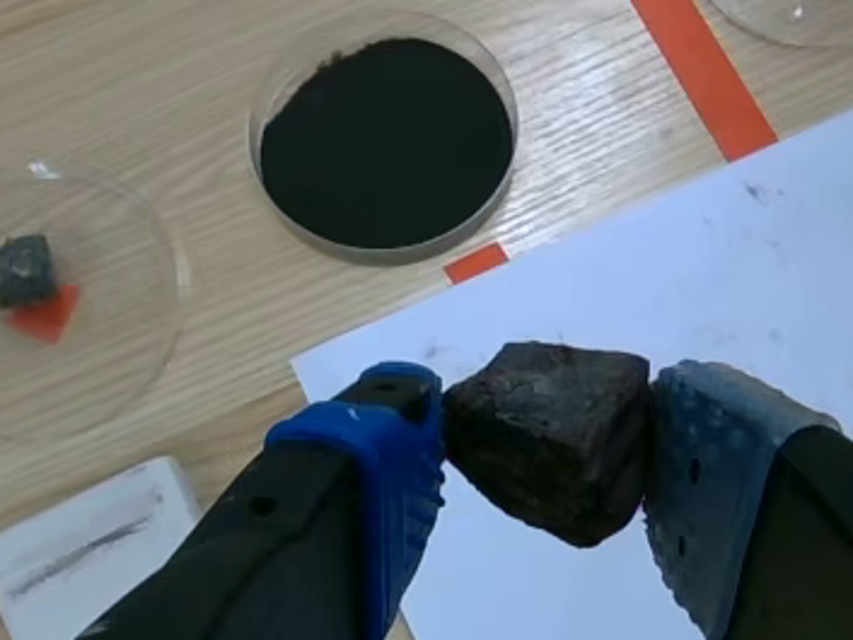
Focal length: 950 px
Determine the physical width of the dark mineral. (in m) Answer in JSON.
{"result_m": 0.031}

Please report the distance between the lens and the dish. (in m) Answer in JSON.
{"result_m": 0.324}

